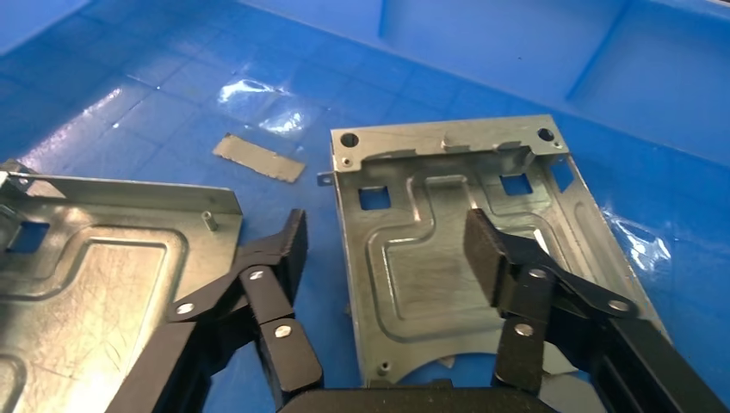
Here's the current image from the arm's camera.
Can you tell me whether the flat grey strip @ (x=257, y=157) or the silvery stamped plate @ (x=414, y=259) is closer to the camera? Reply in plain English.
The silvery stamped plate, I think.
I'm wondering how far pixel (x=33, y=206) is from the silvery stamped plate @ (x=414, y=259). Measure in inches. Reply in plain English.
The distance is about 7.4 in.
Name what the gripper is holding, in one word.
Nothing
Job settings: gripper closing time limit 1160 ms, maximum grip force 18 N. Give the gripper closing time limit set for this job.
The gripper closing time limit is 1160 ms.
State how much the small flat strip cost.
I can't tell what the strip cost from a photo.
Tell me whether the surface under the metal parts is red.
No, the surface under the metal parts is blue.
